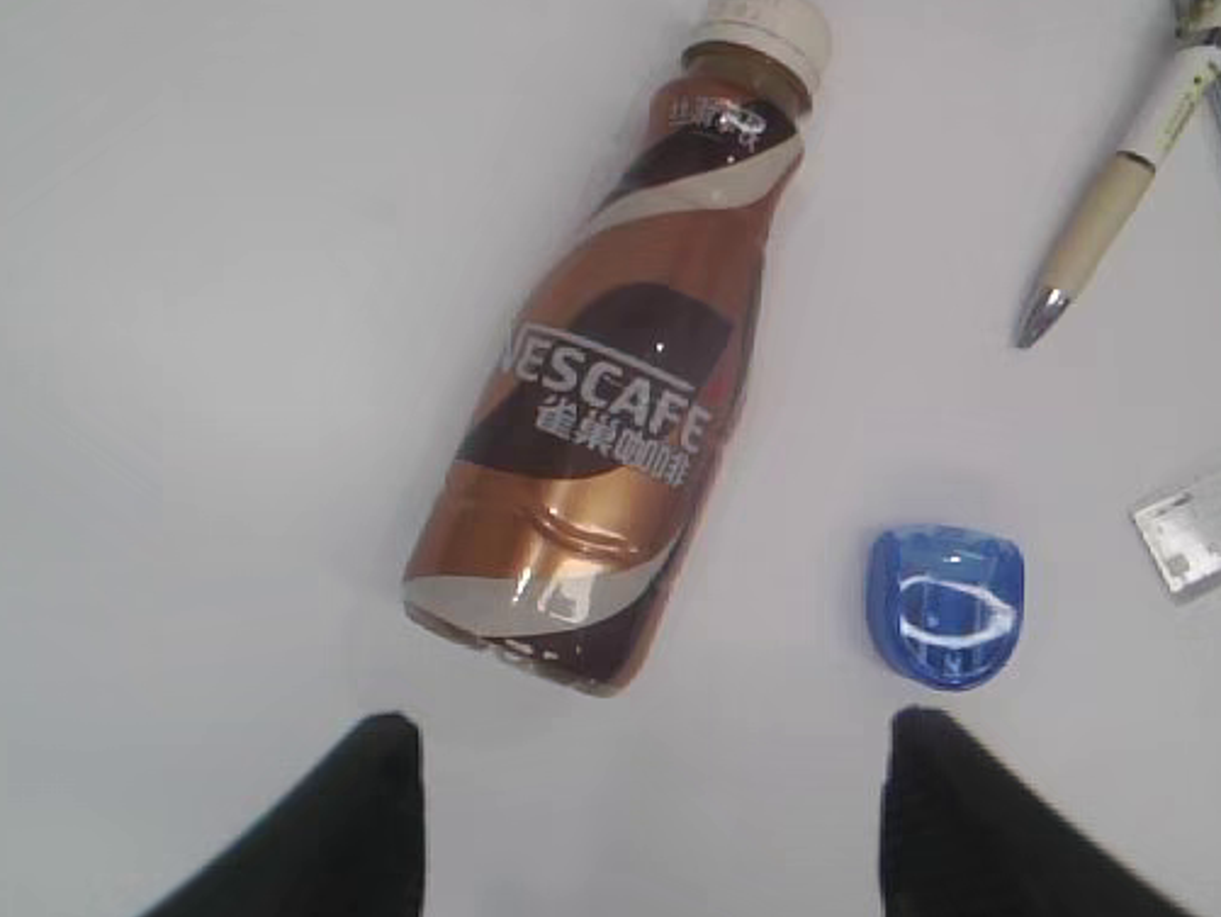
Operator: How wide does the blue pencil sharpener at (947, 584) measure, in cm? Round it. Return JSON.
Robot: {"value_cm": 4}
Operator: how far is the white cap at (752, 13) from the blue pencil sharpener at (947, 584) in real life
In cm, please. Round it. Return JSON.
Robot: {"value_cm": 14}
